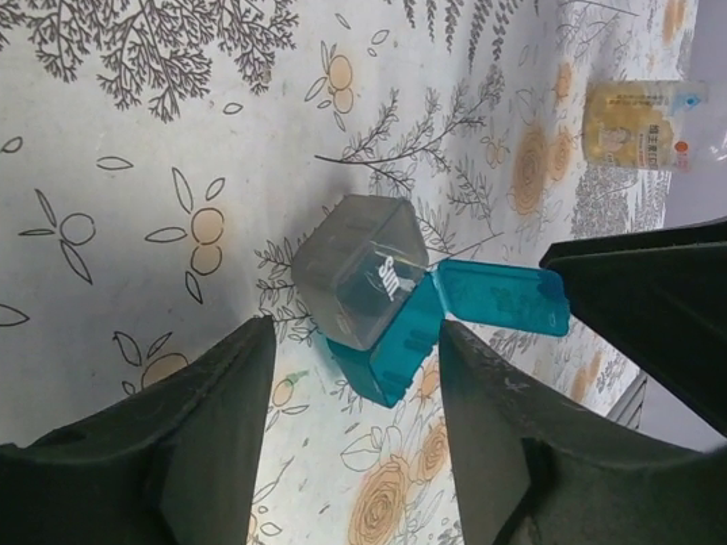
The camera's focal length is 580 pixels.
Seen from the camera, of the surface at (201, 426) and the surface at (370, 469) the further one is the surface at (370, 469).
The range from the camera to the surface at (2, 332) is eleven centimetres.
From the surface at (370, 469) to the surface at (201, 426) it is fifteen centimetres.
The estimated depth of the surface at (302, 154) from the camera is sixteen centimetres.
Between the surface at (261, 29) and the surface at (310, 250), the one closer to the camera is the surface at (261, 29).
